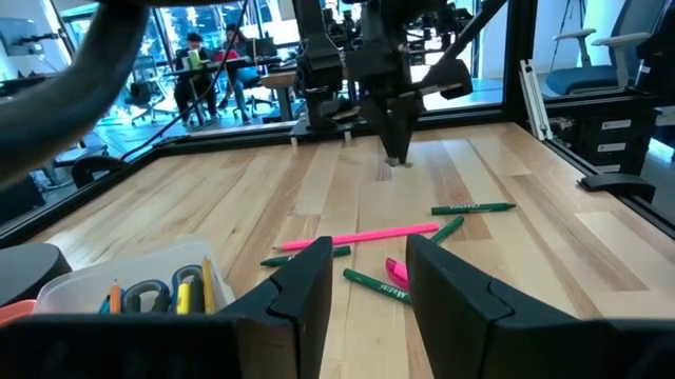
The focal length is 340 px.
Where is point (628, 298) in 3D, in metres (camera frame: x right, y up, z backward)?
(0.214, -0.079, -0.251)

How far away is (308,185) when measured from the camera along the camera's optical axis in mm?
500

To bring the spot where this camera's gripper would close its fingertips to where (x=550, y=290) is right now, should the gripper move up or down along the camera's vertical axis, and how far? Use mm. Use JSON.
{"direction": "down", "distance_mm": 58}

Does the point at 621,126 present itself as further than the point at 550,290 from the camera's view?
Yes

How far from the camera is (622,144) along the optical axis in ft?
2.01

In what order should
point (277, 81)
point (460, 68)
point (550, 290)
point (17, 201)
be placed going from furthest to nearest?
point (17, 201) → point (277, 81) → point (460, 68) → point (550, 290)

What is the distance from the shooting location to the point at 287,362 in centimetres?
5.3

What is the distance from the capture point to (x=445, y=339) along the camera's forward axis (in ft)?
0.25

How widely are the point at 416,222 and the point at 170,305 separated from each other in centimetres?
25.1

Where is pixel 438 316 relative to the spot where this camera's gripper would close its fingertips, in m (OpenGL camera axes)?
(0.013, -0.010, 0.029)

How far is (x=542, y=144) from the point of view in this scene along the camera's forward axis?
51.1cm

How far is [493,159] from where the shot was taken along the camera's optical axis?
1.613 ft

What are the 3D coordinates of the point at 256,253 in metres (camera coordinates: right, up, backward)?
(-0.087, -0.064, -0.360)

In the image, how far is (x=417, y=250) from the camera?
93 millimetres

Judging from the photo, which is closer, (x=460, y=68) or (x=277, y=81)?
(x=460, y=68)

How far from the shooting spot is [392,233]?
35.9 centimetres

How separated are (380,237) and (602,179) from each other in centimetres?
26.0

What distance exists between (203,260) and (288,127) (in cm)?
45.9

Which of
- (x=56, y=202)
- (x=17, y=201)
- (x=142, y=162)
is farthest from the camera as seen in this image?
(x=17, y=201)

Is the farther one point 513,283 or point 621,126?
point 621,126

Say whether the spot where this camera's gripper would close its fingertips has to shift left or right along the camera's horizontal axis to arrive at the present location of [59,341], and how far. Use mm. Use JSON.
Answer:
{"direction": "left", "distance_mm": 39}

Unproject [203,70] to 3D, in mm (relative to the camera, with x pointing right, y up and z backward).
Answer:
(-1398, 1259, -3475)

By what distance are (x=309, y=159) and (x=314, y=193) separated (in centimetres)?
14.2

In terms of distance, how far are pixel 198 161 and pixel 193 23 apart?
3.57 meters

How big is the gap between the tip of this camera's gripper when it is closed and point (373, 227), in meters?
0.27

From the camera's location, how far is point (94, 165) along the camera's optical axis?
630 mm

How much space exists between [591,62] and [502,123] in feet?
7.40
